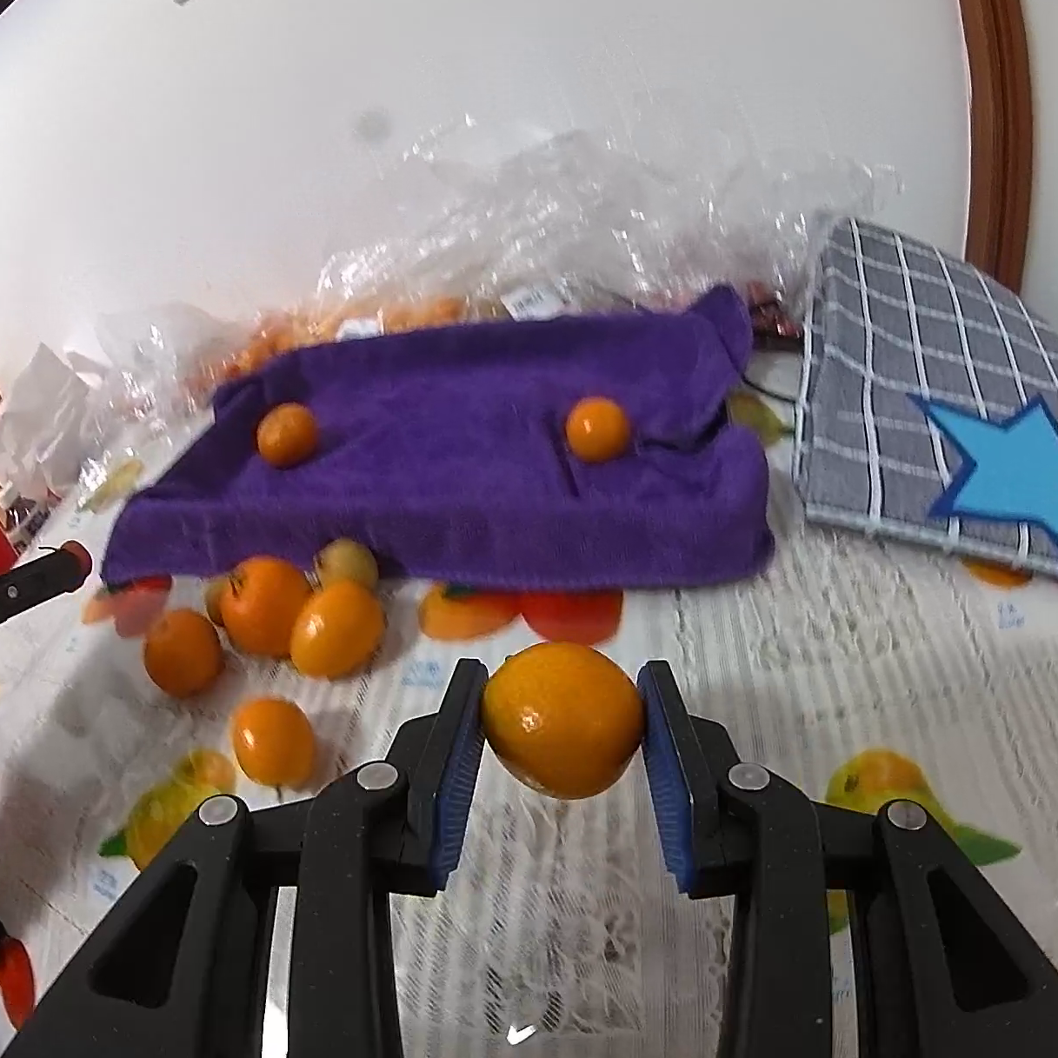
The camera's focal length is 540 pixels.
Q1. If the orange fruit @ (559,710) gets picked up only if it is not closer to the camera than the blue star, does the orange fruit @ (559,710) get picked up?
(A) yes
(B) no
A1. B

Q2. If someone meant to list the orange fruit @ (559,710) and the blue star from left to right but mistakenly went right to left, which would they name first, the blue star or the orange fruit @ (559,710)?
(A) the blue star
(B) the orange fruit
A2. A

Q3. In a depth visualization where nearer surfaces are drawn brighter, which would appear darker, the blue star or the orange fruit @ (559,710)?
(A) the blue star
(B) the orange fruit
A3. A

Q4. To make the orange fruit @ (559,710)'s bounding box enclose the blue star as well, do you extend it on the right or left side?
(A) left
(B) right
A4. B

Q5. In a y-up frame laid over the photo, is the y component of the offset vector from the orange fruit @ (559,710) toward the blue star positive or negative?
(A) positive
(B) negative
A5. A

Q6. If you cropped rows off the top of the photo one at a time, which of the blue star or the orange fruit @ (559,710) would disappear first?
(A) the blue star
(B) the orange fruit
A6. A

